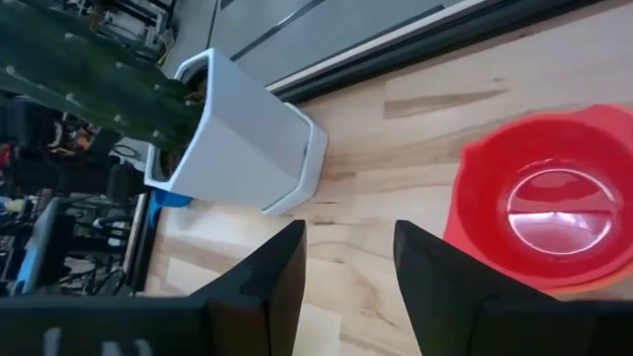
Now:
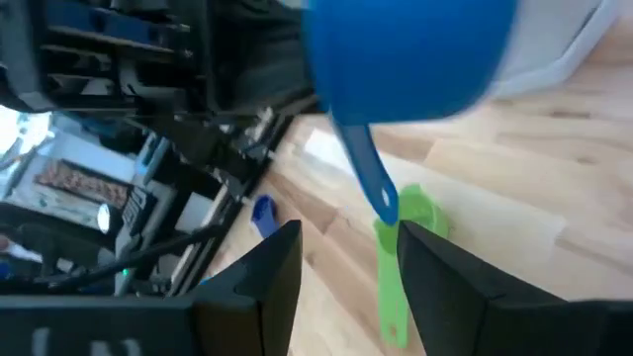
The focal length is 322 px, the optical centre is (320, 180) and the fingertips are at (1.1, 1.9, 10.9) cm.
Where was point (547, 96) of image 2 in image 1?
[308, 206]
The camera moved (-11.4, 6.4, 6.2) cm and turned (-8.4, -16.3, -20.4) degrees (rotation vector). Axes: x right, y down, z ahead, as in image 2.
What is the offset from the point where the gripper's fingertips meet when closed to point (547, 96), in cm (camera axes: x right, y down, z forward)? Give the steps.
Same point in image 1: (308, 206)
Lens distortion: small
With the camera's turn undone = (308, 206) rotated by (8.4, 16.3, 20.4) degrees = (399, 170)
Parallax in x = 399 - 547 = -148 px
Pixels from centre = 399 - 320 = 79 px
Depth = (focal length * move right - pixels from centre * move ahead) / parallax = (322 * (-11.4) - 79 * 6.2) / (-148) = (-3670.8 - 489.8) / (-148) = -4160.6 / (-148) = 28.1 cm
Right of the camera ≈ 20.1 cm
Down from the camera ≈ -7.4 cm
Offset = (right, down, depth) - fingertips = (20.1, -7.4, 28.1) - (1.1, 1.9, 10.9) = (19.0, -9.3, 17.2) cm
If I closed now, would that point be between the fingertips? no
